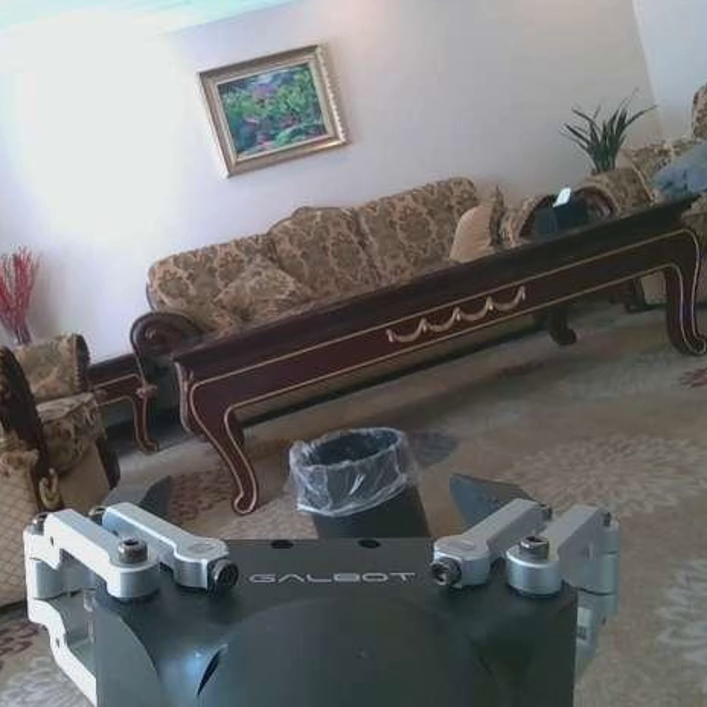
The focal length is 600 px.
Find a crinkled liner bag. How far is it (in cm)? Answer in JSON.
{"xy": [348, 471], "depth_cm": 105.1}
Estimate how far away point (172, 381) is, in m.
3.168
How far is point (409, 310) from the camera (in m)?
1.762
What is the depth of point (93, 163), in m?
3.603
